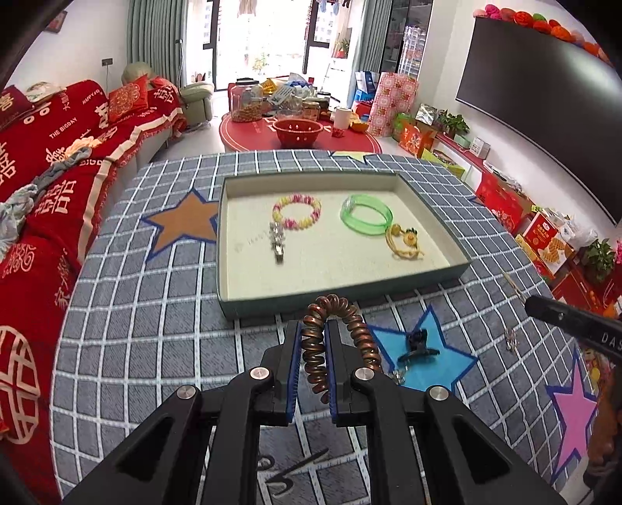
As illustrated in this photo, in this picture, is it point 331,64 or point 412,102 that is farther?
point 331,64

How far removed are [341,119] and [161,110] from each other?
4.805 ft

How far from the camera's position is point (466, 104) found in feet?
4.973

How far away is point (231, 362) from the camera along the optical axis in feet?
0.606

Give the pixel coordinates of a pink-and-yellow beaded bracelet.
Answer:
(297, 212)

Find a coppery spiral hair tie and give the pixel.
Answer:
[313, 347]

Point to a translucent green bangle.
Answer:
[365,220]

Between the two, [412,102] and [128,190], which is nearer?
[128,190]

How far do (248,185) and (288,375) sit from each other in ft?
1.004

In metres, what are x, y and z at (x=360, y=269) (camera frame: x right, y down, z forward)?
(0.052, 0.003, 0.265)

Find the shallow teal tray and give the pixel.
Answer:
(338,289)

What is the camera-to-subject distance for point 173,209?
0.308m

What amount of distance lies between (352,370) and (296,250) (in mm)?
198

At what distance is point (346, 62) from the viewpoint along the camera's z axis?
2711 millimetres

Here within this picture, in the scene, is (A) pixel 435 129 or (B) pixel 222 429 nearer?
(B) pixel 222 429

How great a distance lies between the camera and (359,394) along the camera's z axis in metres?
0.073

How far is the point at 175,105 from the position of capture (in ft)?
4.757

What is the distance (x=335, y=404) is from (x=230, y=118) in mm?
1322

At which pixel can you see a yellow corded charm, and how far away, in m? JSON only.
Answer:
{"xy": [404, 241], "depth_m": 0.304}

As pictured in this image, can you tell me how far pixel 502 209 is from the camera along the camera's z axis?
1.220 meters

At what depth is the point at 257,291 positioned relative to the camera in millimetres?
233

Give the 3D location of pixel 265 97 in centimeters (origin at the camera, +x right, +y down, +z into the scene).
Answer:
(-27.9, -97.4, 112.2)
